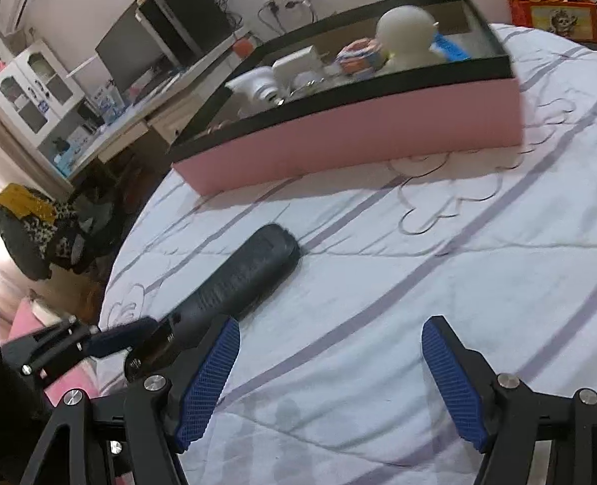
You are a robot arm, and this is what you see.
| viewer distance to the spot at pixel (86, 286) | 77.0 in |
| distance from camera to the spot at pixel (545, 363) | 3.2 in |
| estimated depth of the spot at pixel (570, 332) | 3.2 in |
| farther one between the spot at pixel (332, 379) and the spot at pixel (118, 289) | The spot at pixel (118, 289) |
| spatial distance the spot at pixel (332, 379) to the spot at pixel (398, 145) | 5.6 in |
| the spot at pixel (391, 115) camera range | 6.5 in |
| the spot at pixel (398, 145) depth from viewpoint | 7.1 in |
